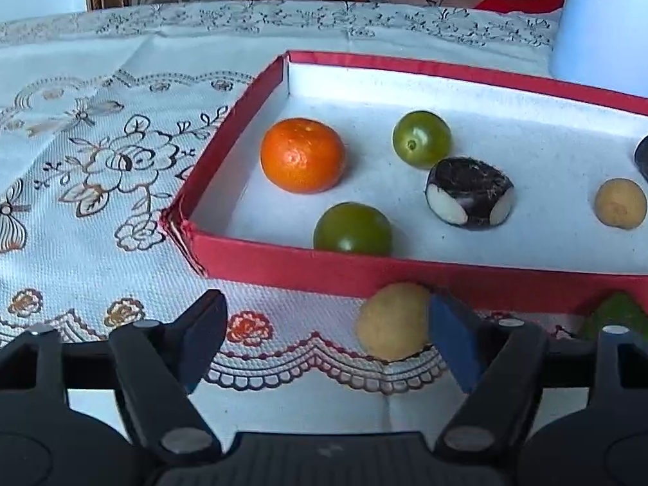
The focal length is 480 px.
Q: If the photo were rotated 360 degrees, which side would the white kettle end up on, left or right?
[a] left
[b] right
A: [b]
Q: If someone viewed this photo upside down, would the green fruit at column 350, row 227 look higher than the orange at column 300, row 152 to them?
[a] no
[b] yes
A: [b]
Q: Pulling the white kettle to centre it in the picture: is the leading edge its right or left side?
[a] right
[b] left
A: [b]
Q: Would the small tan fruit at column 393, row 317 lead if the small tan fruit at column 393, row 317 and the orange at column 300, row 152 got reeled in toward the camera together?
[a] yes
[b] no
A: [a]
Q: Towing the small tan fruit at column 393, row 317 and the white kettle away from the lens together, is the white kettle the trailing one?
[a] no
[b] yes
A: [a]
